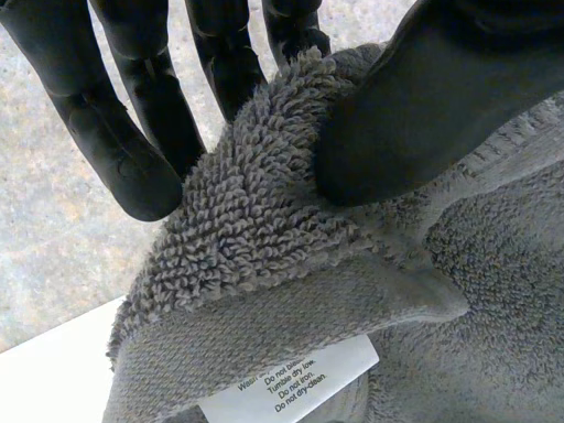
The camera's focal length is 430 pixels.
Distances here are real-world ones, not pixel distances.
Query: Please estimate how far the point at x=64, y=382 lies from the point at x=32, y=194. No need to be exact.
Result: 28 centimeters
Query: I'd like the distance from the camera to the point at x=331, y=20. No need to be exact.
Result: 70 centimeters
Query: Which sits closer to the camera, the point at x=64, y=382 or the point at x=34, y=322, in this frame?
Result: The point at x=64, y=382
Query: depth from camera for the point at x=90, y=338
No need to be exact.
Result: 54 centimeters
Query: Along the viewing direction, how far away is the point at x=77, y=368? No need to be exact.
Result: 47 centimeters
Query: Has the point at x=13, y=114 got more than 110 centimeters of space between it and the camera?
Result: No
